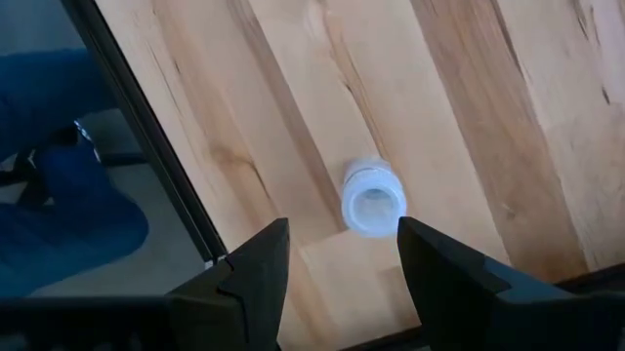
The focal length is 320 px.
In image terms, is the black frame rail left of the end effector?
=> yes
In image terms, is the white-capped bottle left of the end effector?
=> no
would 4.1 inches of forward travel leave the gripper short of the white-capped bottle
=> no
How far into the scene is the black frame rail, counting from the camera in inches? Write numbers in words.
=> nine inches
